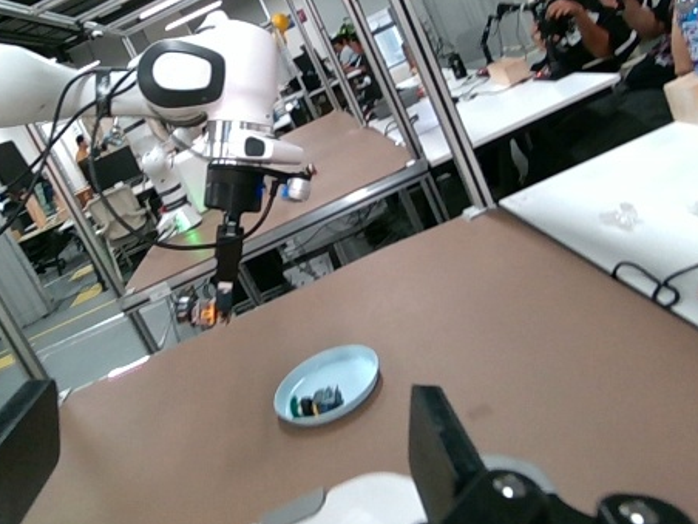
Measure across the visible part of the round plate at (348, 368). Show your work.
Physical size ≈ 18.3 cm
Edges: (275, 412), (378, 361)
Apparent size = √((378 - 275)² + (412 - 361)²) = 115 px
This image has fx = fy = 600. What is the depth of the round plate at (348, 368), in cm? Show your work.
Depth = focal length × physical size / apparent size = 600 × 18.3 / 115 = 95.5 cm
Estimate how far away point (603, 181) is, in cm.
126.3
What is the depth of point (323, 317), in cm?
123.9
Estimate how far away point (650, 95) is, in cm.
217.3
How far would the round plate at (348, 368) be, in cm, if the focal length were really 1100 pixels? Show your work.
Depth = focal length × physical size / apparent size = 1100 × 18.3 / 115 = 175.0 cm
